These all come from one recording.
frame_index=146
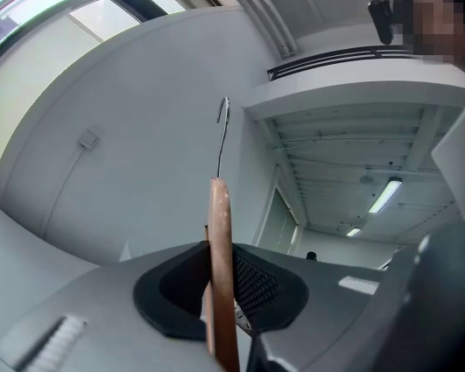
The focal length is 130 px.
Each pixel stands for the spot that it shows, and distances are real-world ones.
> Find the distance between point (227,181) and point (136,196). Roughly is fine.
78 cm
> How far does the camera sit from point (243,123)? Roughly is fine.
136 cm
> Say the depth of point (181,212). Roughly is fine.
86 cm
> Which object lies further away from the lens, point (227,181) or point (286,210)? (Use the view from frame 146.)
point (286,210)
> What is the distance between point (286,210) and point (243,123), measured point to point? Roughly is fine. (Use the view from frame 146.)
285 cm
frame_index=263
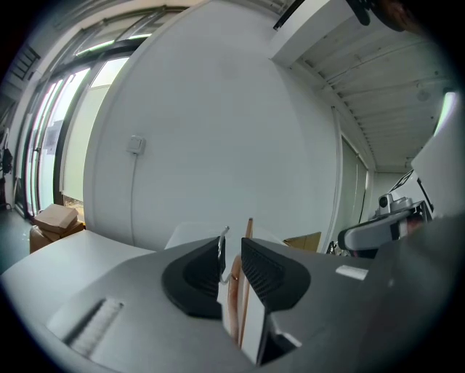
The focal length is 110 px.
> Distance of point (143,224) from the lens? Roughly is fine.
50 cm
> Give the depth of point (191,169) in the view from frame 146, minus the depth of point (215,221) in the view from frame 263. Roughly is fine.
28 cm
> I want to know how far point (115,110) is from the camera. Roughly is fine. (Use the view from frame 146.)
48 cm
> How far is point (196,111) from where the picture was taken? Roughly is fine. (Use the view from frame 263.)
56 cm
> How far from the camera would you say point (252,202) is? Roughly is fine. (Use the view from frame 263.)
69 cm
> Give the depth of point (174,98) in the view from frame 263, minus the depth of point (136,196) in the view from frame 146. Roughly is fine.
-12 cm
